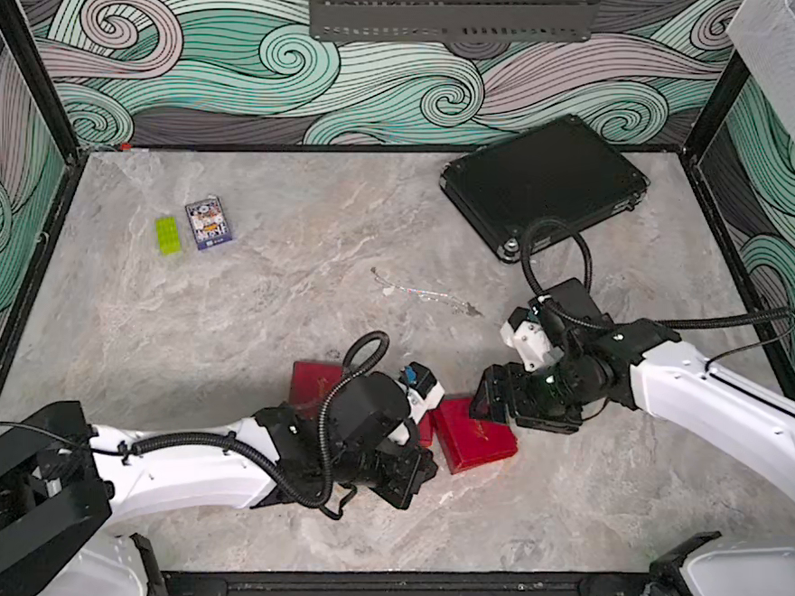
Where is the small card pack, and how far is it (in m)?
(209, 222), 1.104 m
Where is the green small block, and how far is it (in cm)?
(169, 237), 108.7 cm
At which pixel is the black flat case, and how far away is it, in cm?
(540, 178), 112.2 cm
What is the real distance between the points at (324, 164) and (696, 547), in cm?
80.4
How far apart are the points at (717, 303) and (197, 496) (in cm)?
85.9
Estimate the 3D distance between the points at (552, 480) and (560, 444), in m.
0.051
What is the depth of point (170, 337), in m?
0.988
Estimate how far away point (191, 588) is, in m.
0.760
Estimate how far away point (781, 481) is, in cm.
48.4
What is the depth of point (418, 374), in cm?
74.7
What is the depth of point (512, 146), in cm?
116.6
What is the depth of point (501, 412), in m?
0.767
